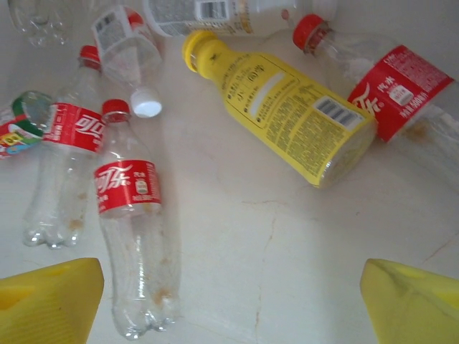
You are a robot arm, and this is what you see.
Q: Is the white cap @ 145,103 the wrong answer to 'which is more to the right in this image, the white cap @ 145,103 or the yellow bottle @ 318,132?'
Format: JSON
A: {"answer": "yes"}
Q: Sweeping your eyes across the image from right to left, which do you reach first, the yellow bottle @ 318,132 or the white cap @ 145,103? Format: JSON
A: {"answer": "the yellow bottle"}
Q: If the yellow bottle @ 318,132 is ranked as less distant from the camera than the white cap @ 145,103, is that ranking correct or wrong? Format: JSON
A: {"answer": "correct"}
